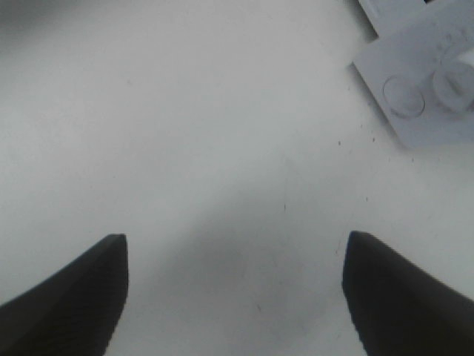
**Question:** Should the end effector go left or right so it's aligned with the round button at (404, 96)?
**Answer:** Right.

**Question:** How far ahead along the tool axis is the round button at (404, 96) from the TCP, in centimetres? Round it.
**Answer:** Approximately 18 centimetres.

